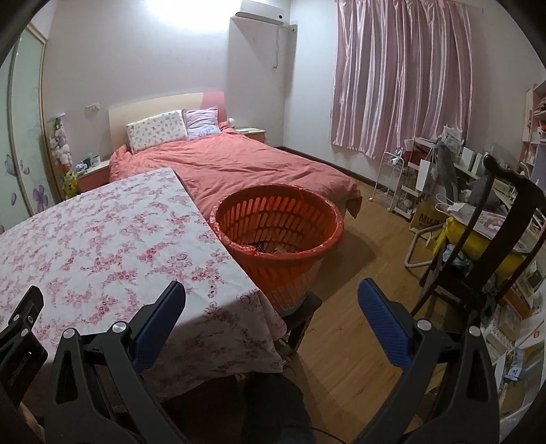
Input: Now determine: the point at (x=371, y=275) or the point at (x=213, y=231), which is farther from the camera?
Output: point at (x=371, y=275)
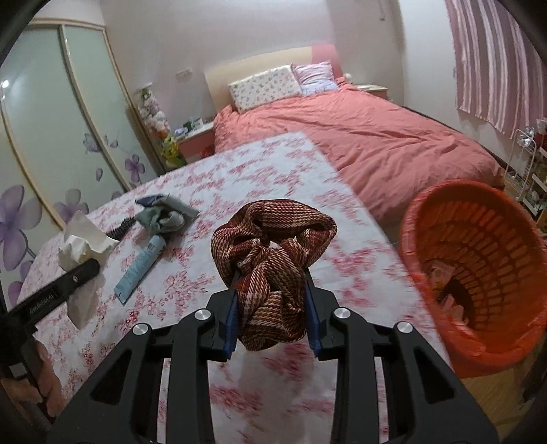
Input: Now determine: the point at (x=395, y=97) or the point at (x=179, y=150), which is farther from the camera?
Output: point at (x=395, y=97)
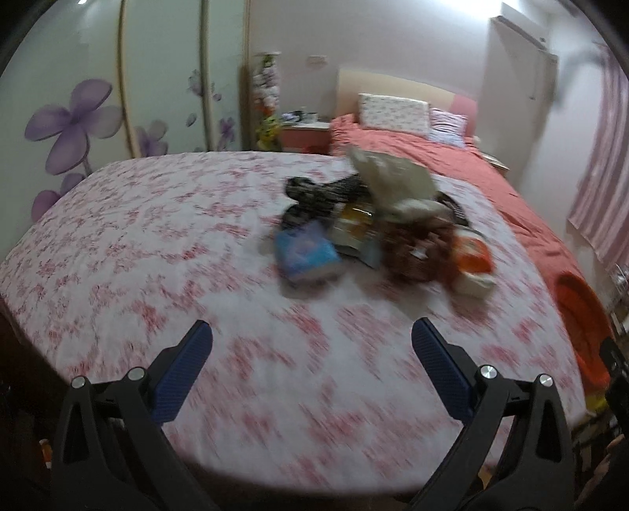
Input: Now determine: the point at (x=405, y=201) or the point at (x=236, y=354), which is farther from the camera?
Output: point at (x=405, y=201)
